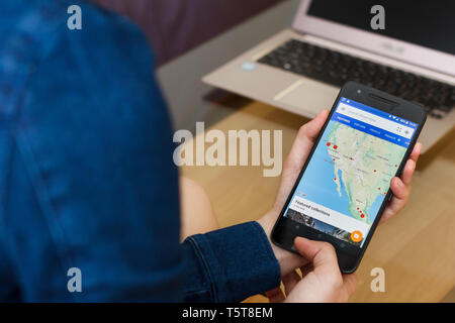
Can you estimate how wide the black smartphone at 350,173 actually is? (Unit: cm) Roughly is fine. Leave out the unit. 7
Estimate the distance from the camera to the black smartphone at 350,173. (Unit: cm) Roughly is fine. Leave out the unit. 71
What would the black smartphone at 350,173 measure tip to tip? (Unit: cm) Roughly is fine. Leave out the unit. 14
